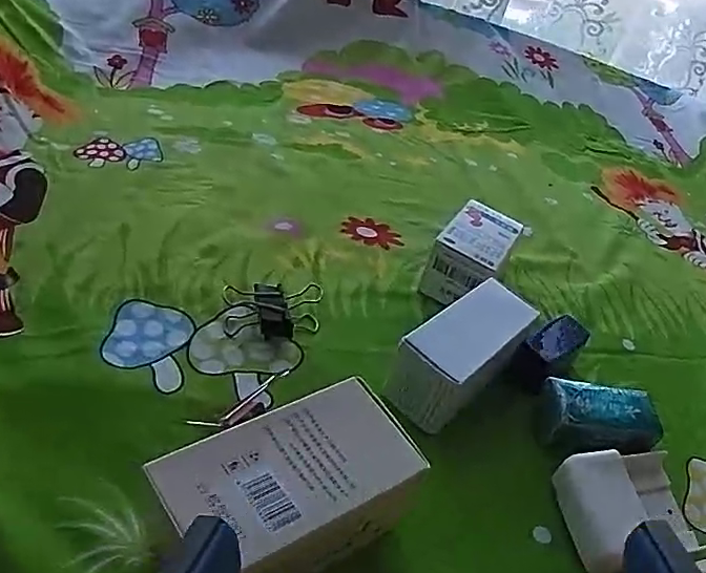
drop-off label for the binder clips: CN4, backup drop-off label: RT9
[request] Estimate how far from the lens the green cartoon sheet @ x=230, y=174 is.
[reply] 0.444 m
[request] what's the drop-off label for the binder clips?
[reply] the binder clips' drop-off label is CN4.
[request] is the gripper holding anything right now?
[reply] no, the jaws are apart with nothing held between them.
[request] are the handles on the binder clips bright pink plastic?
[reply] no, they're metal wire
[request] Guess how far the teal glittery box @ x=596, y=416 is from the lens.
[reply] 0.315 m
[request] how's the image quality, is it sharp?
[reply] a bit soft and grainy
